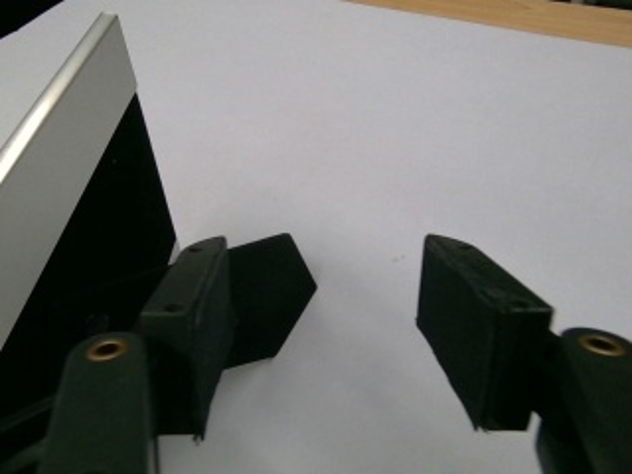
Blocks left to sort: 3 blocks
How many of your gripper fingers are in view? Two fingers
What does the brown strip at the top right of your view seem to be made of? Wood
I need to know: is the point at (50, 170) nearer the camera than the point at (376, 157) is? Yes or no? Yes.
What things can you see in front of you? I can see my two dark gripper fingers, a black angular object, a grey and black panel-like object, and a pale surface with a brown strip beyond it.
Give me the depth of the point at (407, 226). Approx. 10.5 inches.
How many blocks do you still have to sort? There are 3 blocks left to sort.
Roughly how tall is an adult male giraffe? About 5 to 5.5 metres
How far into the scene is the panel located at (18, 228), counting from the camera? Approx. 4.2 inches.
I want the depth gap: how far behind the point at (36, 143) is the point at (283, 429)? Approx. 3.7 inches.
